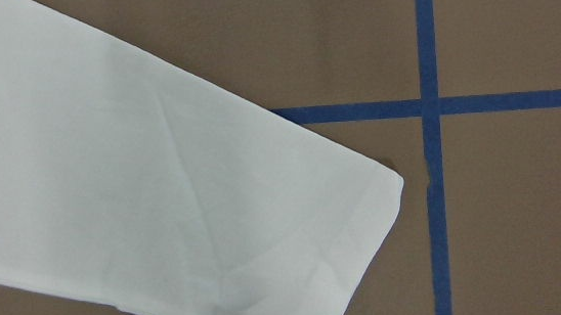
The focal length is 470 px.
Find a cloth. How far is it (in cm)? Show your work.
Location: (80, 169)
Edges: (57, 294), (160, 60)
Apparent span = sqrt((160 - 57)^2 + (294 - 60)^2) = 256 px
Real span ≈ 15.2 cm
Depth = focal length * real span / apparent span = 470 * 15.2 / 256 = 27.9 cm
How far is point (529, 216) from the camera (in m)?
0.268
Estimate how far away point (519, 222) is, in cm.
26.8
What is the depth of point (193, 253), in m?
0.276
